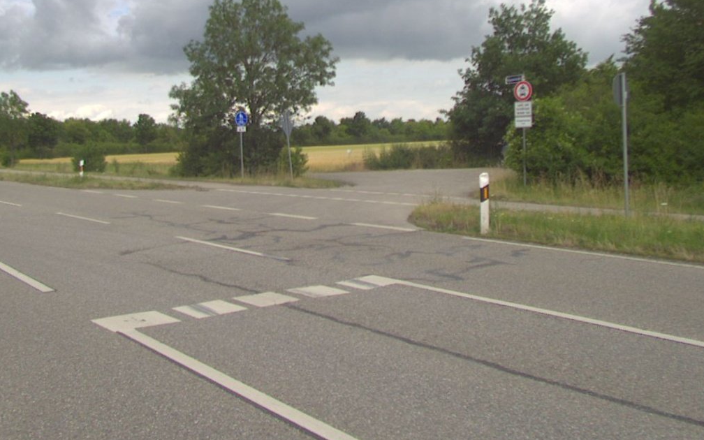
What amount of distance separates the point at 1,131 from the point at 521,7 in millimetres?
41710

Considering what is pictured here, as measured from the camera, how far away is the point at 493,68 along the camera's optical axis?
130 feet

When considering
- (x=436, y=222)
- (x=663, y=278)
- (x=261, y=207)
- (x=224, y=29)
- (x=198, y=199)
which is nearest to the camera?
(x=663, y=278)

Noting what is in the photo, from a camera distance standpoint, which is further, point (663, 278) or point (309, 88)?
point (309, 88)

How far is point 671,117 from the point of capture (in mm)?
25235

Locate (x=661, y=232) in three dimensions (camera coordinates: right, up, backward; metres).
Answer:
(4.30, -0.14, -10.45)

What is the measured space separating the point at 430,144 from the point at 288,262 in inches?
1397

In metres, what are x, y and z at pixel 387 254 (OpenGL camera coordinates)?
(0.47, -0.45, -9.86)

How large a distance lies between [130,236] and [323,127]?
22.5 meters

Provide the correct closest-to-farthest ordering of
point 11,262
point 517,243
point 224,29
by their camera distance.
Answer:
point 11,262 < point 517,243 < point 224,29

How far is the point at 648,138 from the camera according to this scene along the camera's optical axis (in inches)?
868

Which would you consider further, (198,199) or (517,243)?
(198,199)

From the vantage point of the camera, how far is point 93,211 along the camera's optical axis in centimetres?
1705

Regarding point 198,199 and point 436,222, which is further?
point 198,199

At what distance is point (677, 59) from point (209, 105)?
19.0 meters

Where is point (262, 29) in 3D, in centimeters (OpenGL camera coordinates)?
(-407, 840, -3086)

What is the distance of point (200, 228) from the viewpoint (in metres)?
13.0

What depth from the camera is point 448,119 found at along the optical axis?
42874 mm

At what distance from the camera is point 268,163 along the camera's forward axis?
31.8 metres

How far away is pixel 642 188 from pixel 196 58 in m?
19.7

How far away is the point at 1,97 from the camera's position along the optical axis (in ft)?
185

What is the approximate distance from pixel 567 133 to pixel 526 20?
20.3 metres

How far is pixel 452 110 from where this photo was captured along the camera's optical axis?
142ft
